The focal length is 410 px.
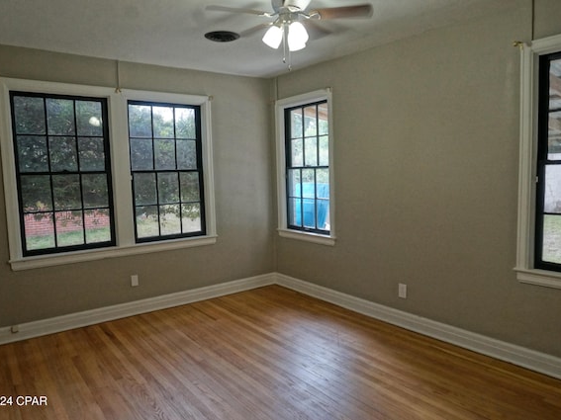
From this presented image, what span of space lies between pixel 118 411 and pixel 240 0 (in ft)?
9.18

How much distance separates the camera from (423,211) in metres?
3.58

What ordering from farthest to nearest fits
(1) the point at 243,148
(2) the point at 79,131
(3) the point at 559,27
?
(1) the point at 243,148, (2) the point at 79,131, (3) the point at 559,27

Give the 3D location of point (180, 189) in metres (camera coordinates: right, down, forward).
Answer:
(-1.14, -0.24, 4.77)

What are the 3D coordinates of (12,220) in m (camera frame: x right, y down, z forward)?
(-2.39, 0.10, 3.78)

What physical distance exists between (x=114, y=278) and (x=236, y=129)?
219 cm

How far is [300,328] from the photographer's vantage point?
153 inches

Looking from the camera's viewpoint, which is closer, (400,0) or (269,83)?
(400,0)

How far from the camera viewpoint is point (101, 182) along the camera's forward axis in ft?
14.0

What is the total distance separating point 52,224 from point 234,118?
90.4 inches

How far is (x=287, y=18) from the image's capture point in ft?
8.70

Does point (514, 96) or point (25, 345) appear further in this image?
point (25, 345)

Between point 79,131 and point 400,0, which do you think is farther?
point 79,131

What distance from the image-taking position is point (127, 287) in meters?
4.44

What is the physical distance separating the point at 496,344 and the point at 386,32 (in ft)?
8.79

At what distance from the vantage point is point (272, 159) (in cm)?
536

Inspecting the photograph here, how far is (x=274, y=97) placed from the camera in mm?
5204

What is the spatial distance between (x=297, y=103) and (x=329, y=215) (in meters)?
1.40

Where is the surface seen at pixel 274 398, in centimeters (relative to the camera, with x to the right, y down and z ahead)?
(-4, 124, 272)

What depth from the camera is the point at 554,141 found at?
9.16 ft

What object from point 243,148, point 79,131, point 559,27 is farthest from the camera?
point 243,148

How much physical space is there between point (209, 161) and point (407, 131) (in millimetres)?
2293

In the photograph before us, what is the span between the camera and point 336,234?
4482 mm
